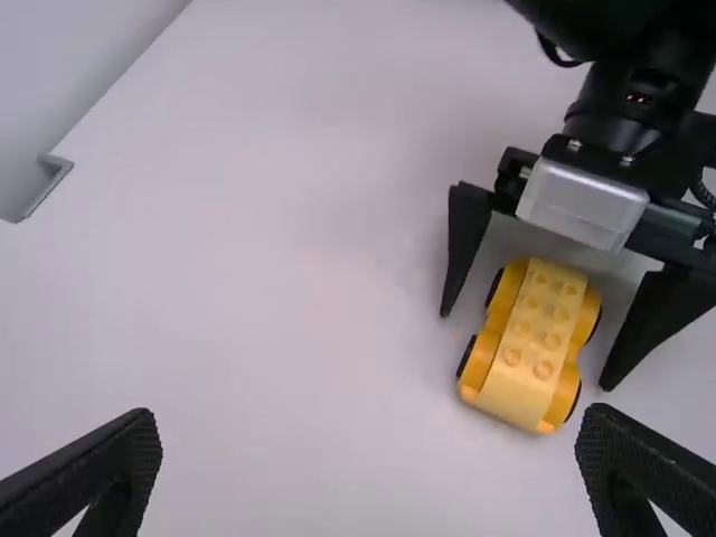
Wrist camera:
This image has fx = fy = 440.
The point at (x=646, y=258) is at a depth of 0.287 m.
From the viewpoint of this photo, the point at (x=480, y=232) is 0.244 m away.
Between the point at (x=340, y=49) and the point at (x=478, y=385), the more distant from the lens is the point at (x=340, y=49).
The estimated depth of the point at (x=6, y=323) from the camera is 0.291 m.
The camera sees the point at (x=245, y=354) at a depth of 0.271 m.
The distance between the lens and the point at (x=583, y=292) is 0.236 m.
